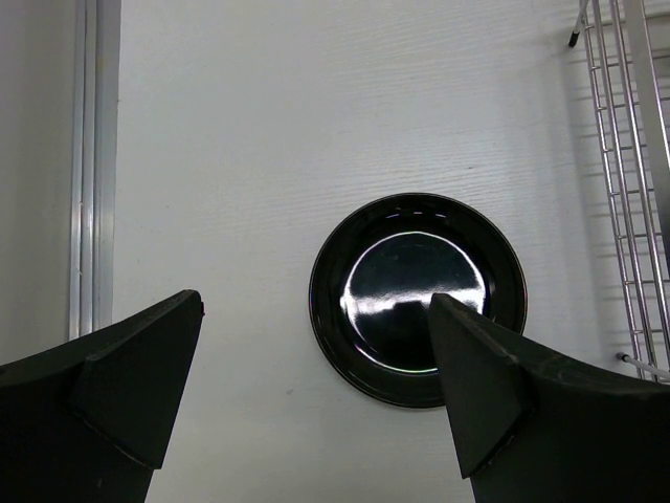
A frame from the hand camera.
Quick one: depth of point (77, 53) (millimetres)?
About 433 mm
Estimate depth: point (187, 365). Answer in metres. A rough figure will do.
About 0.14 m
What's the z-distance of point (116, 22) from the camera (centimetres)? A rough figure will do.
About 42 cm
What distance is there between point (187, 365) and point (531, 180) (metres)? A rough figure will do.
About 0.27 m
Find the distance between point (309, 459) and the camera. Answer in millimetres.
About 302 mm
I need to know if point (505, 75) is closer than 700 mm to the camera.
Yes
